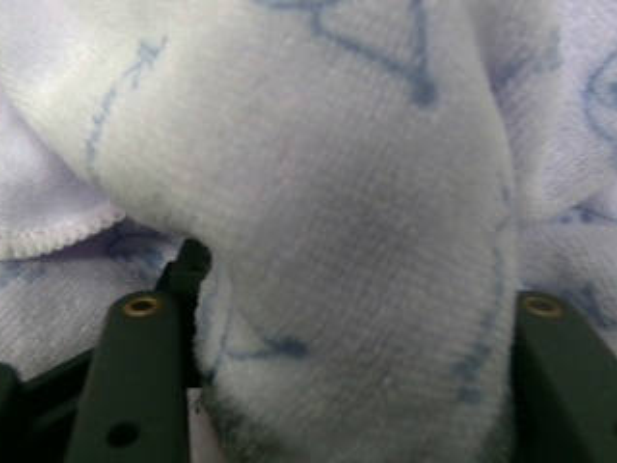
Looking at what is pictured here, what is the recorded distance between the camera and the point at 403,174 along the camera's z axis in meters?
0.060

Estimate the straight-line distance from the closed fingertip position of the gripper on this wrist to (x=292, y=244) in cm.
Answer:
5.4

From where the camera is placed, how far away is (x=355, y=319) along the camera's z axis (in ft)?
0.202

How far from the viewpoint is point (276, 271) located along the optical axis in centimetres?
6.1

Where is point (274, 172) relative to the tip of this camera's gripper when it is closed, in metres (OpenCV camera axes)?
(-0.004, -0.016, -0.055)

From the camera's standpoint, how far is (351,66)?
0.058m

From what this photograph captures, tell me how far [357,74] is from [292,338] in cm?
3.9

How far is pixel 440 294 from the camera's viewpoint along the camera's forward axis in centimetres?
6.4

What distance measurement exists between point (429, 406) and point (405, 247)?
24 mm

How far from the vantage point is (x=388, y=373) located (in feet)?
0.207

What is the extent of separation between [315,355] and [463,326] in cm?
2.3

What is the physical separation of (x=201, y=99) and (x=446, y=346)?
0.168 feet

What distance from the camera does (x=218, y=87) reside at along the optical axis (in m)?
0.059

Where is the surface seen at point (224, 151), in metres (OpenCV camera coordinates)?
(-0.012, -0.012, 0.060)

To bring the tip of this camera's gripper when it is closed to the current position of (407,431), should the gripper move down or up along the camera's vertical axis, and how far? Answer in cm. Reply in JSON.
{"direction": "down", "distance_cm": 2.3}

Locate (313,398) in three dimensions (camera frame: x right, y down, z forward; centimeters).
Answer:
(0.1, 2.6, 6.5)

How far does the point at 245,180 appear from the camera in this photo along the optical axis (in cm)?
6.0

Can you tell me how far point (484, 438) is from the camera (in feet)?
0.216

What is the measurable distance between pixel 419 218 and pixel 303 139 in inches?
0.79

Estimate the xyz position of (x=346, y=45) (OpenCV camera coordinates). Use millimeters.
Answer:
(5, -25, 57)
